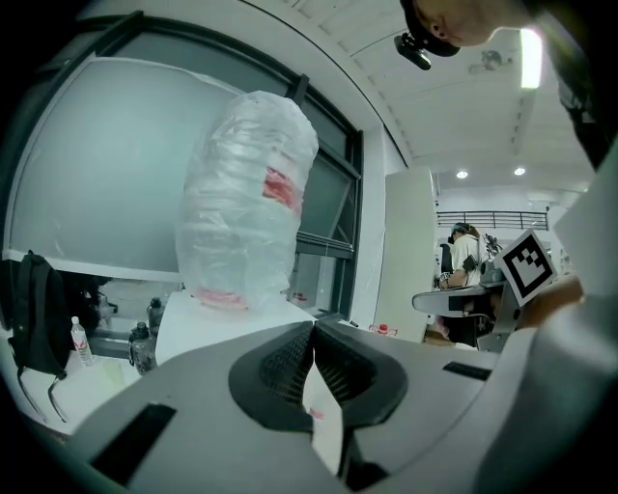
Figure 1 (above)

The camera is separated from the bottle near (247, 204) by 0.21 metres.
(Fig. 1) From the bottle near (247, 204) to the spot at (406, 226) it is 1.27 metres.
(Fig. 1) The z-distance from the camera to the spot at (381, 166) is 1.32 metres.
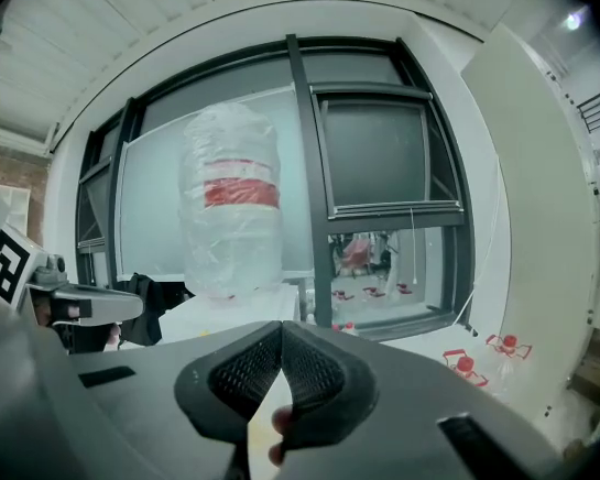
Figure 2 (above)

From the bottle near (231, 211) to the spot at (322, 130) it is 0.81 metres.
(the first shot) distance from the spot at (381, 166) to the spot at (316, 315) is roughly 1.67 metres
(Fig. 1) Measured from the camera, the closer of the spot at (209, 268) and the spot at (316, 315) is the spot at (209, 268).
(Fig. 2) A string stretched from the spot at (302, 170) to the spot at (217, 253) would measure 0.79 metres.
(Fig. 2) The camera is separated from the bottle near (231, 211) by 0.30 metres.
